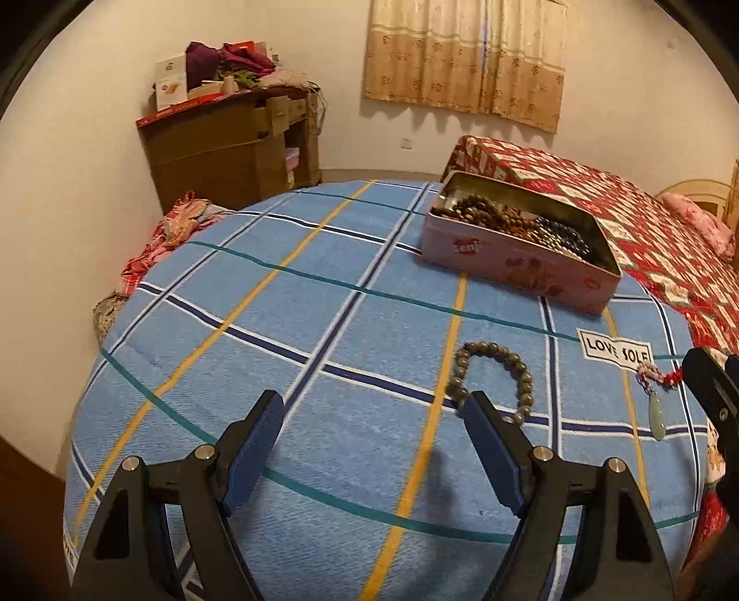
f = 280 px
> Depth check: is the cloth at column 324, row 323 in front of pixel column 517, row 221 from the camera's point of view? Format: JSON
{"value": true}
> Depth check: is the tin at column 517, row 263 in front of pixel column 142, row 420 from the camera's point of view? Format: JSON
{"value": false}
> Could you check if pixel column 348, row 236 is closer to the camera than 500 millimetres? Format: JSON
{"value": true}
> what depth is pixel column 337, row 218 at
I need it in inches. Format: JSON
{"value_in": 12.0}
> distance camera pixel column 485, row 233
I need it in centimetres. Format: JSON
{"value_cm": 21.8}
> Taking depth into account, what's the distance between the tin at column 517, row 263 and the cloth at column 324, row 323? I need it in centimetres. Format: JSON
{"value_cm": 17.1}
